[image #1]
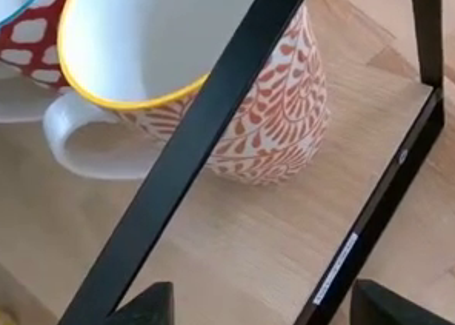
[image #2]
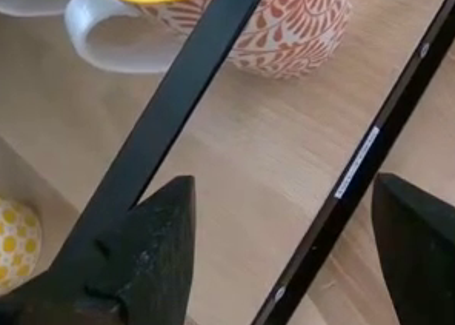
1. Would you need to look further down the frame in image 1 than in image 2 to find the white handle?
yes
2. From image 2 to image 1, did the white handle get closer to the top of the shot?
no
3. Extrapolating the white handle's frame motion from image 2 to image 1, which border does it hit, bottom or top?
bottom
